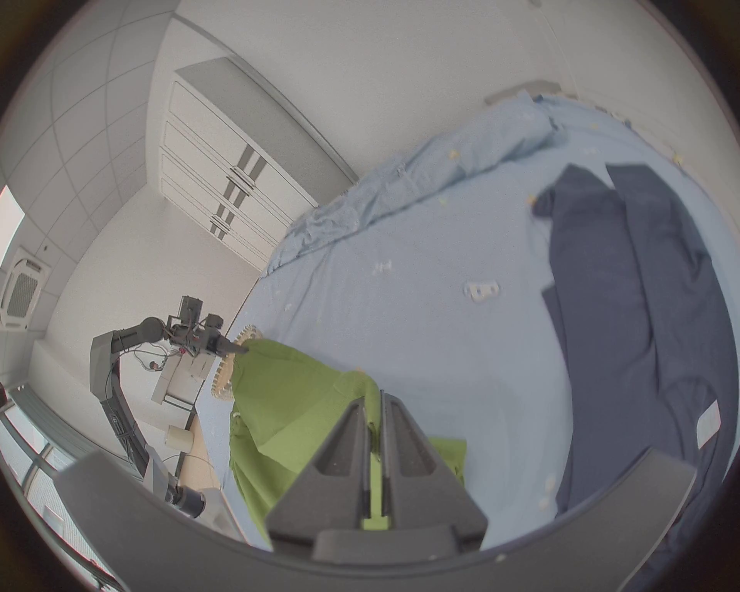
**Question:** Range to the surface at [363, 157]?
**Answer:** 140.4cm

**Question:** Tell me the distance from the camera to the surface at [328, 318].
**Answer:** 46.8cm

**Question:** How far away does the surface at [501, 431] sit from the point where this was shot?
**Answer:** 15.5cm

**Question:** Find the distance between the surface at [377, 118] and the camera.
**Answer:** 111.8cm

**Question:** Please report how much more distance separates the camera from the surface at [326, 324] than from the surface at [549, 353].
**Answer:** 29.2cm

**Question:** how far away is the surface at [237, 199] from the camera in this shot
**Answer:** 140.5cm

